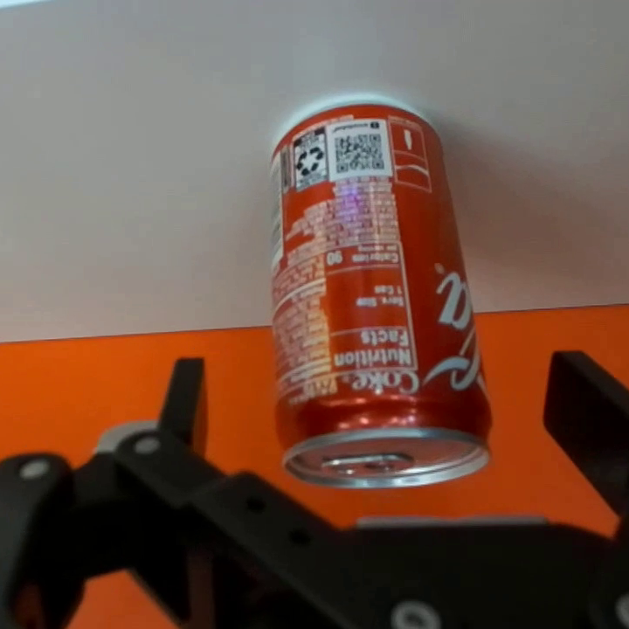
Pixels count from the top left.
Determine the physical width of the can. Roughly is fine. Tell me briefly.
The width across the can works out to 56 mm.
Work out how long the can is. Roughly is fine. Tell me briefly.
The overall length of the can works out to 116 mm.
